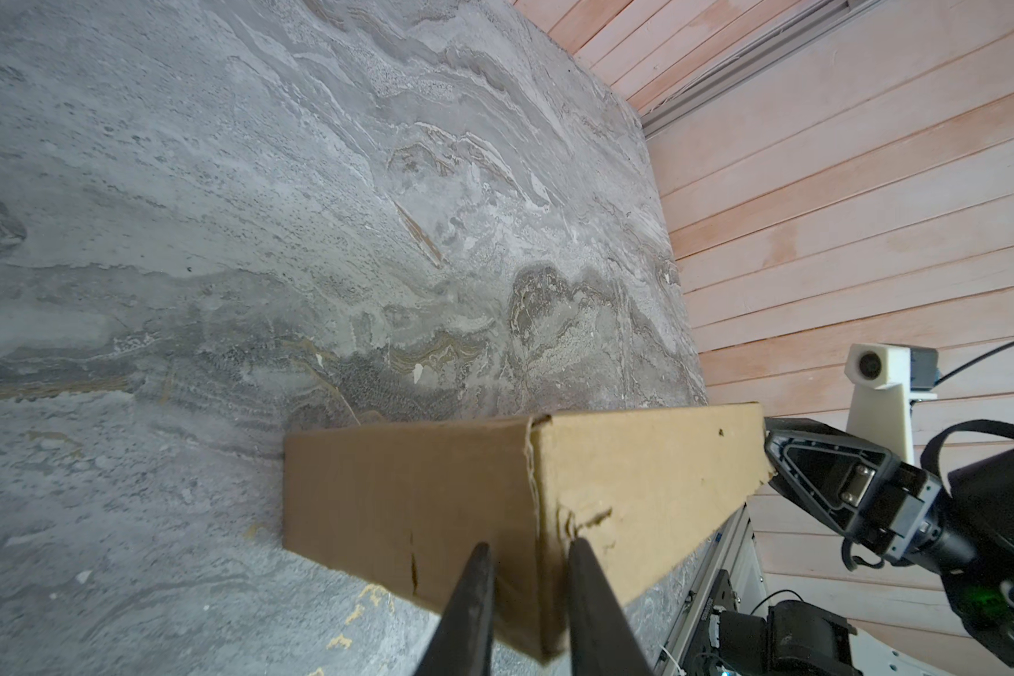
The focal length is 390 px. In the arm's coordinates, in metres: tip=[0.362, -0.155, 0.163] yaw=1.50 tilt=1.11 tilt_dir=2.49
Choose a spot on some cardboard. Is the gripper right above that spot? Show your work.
Cardboard: at (397, 494)
Spot straight below the gripper: (524, 565)
Error right in the image ~ -0.004 m
Error up in the image ~ 0.017 m
Image right, in the arm's axes = (cos(yaw), sin(yaw)) = (cos(1.50), sin(1.50)) = (0.071, 0.997)
Image up, in the arm's axes = (-sin(yaw), cos(yaw)) = (-0.997, 0.071)
Move = error right * image right + error up * image up = -0.004 * (0.071, 0.997) + 0.017 * (-0.997, 0.071) = (-0.017, -0.003) m
Goal = tip + move = (0.362, -0.155) + (-0.017, -0.003) = (0.345, -0.158) m
Length of the move = sqrt((-0.017)**2 + (-0.003)**2) = 0.017 m
Lined up (within 0.02 m)? 0.017 < 0.02, so yes
